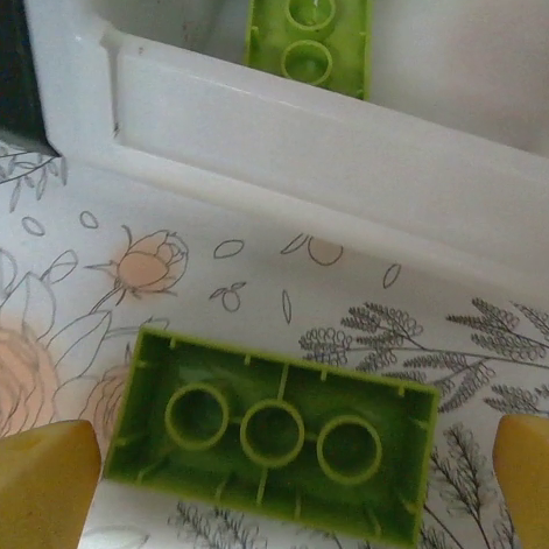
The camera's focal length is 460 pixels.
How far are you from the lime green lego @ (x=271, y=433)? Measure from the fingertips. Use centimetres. 1.2 centimetres
